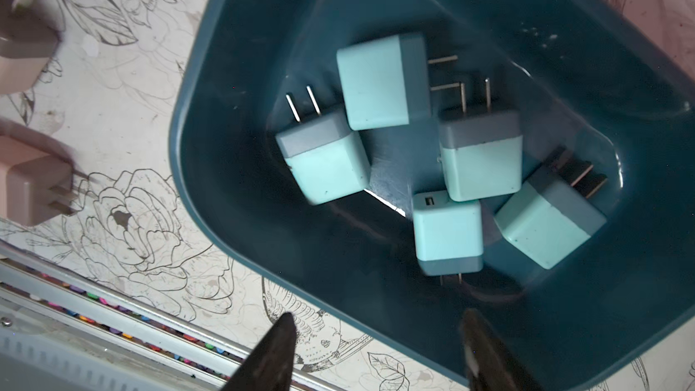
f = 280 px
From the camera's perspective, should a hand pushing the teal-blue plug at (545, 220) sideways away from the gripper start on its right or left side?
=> Left.
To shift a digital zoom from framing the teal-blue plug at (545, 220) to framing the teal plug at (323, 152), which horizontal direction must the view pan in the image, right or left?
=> Left.
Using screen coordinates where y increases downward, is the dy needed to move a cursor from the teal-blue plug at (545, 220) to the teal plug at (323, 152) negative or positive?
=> Negative.
